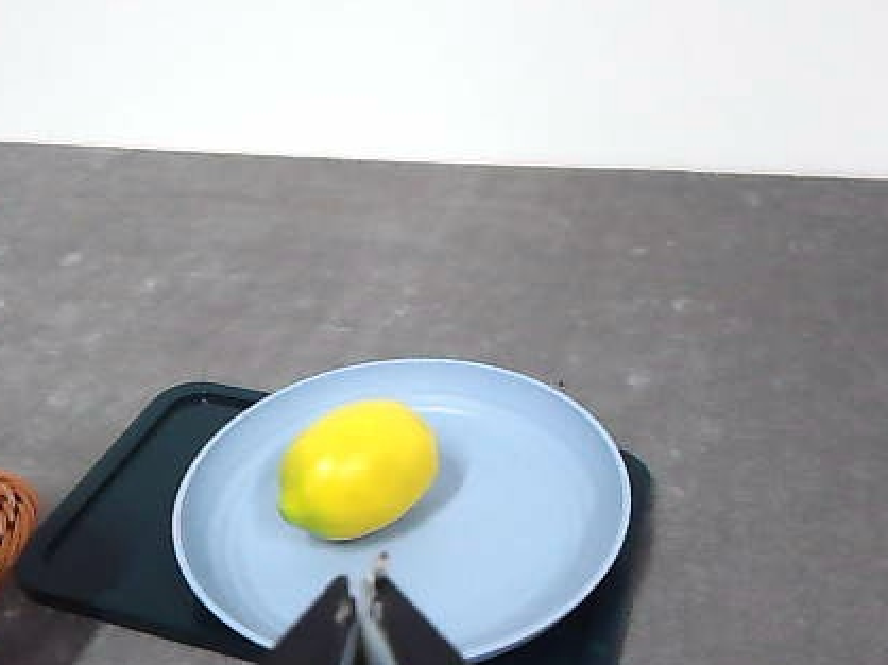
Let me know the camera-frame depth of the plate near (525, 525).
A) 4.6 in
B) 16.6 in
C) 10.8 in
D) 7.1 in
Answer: B)
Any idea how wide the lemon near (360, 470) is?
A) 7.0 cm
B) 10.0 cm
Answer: A)
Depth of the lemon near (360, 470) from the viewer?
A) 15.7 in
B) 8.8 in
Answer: A)
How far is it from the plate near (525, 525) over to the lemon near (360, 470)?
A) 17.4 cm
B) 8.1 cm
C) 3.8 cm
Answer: B)
